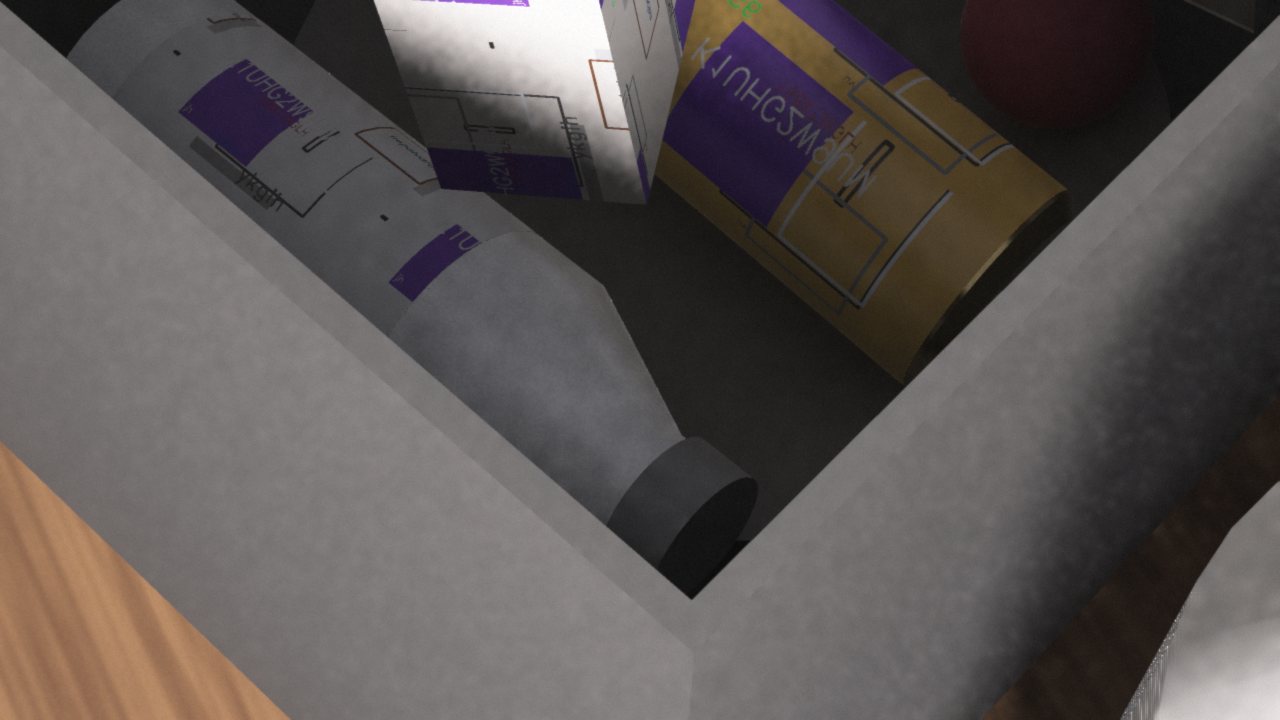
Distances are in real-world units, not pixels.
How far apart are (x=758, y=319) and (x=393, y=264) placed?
0.108 m

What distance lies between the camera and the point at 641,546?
1.420 feet

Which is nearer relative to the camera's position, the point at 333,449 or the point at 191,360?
the point at 333,449

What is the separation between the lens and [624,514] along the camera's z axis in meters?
0.434

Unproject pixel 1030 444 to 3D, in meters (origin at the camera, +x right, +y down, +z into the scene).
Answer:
(0.056, 0.012, 0.335)

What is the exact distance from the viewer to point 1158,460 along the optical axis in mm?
445

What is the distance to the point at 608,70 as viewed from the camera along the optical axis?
37.1 centimetres

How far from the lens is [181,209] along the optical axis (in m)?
0.289

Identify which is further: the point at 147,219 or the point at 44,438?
the point at 44,438

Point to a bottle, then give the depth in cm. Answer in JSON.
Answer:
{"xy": [426, 268], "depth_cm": 44.6}

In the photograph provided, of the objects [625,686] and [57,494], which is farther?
[57,494]

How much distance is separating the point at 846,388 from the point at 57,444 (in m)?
0.168

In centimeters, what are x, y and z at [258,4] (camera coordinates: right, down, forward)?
(-9.3, -8.6, 57.1)

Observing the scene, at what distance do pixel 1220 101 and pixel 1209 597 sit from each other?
0.252ft

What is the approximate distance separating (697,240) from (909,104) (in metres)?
0.073

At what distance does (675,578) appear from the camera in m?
0.443

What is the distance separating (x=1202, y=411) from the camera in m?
0.449

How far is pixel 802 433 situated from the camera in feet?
1.658
